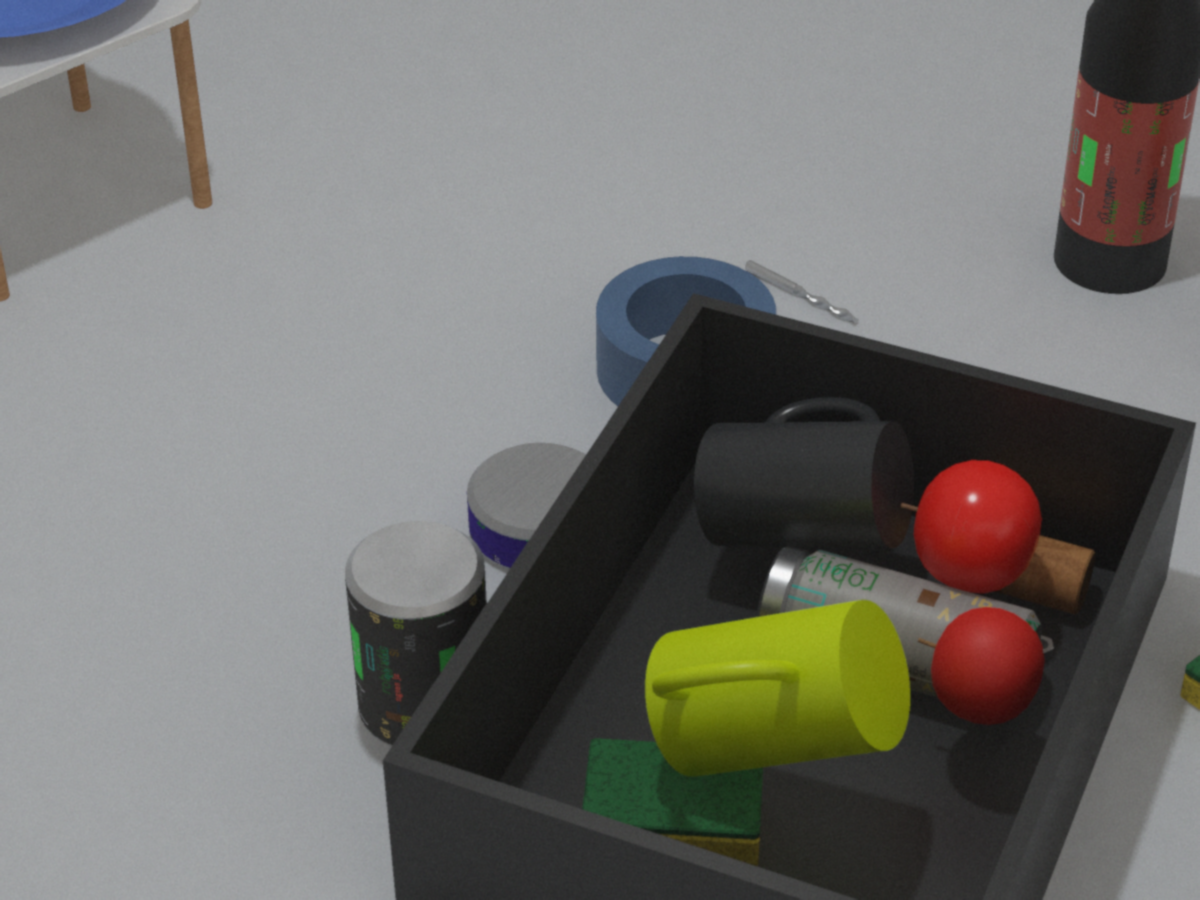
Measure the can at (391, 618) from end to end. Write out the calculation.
Real size ~ 9.4 cm
Endpoints: (355, 673), (452, 527)
Apparent size = sqrt((452 - 355)**2 + (673 - 527)**2) = 175 px
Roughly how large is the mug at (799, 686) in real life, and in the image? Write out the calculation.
Real size ~ 13.2 cm
Endpoints: (648, 712), (907, 669)
Apparent size = sqrt((907 - 648)**2 + (712 - 669)**2) = 263 px
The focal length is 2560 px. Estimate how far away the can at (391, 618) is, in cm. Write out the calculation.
Depth = focal length * real size / apparent size = 2560 * 9.4 / 175 = 137.5 cm
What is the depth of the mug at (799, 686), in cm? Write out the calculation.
Depth = focal length * real size / apparent size = 2560 * 13.2 / 263 = 128.5 cm
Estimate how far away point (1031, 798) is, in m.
1.212
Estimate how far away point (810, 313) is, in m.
1.687
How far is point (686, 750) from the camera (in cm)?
129.2
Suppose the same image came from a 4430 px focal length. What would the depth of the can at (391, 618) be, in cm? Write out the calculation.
Depth = focal length * real size / apparent size = 4430 * 9.4 / 175 = 238.0 cm
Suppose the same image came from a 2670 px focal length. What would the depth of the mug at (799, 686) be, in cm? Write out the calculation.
Depth = focal length * real size / apparent size = 2670 * 13.2 / 263 = 134.0 cm
